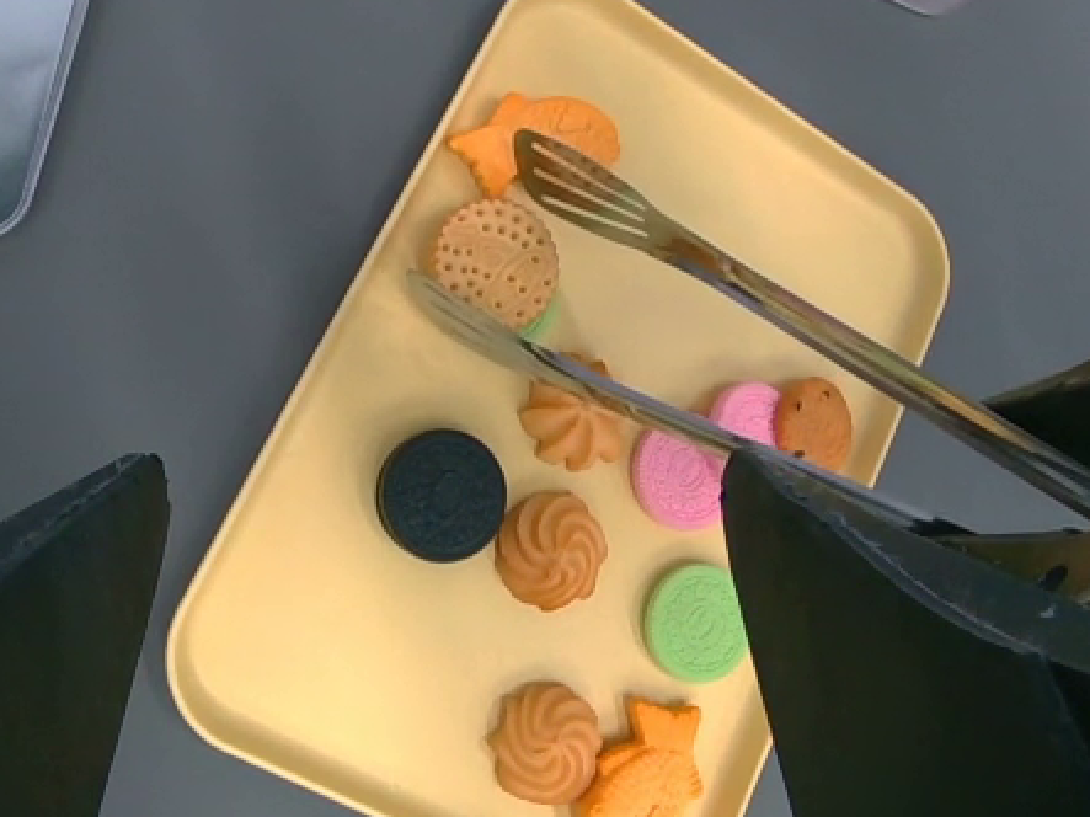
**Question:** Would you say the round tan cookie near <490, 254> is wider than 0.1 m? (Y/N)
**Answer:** N

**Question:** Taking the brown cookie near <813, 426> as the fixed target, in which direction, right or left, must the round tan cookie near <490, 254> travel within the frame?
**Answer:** right

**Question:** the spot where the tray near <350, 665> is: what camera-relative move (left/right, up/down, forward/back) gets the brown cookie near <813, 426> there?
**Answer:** left: 0.175 m, down: 0.078 m, back: 0.044 m

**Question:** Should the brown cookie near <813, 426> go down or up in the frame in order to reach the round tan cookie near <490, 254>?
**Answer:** up

